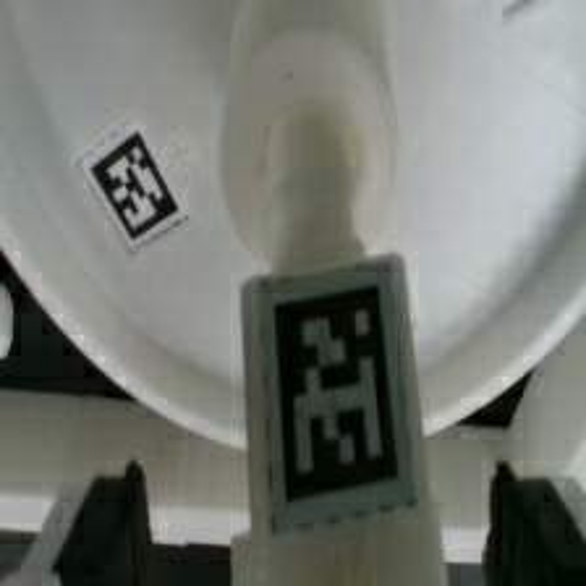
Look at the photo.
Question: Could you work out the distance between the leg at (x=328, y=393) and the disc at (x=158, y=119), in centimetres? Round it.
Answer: 8 centimetres

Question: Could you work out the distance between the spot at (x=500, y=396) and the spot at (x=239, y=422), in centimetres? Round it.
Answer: 11 centimetres

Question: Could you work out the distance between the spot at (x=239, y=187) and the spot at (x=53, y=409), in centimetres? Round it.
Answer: 13 centimetres

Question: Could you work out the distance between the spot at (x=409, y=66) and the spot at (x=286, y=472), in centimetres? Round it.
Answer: 8 centimetres

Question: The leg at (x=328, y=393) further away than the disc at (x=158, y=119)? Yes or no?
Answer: No

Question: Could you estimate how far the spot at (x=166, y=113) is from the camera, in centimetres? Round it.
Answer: 12 centimetres

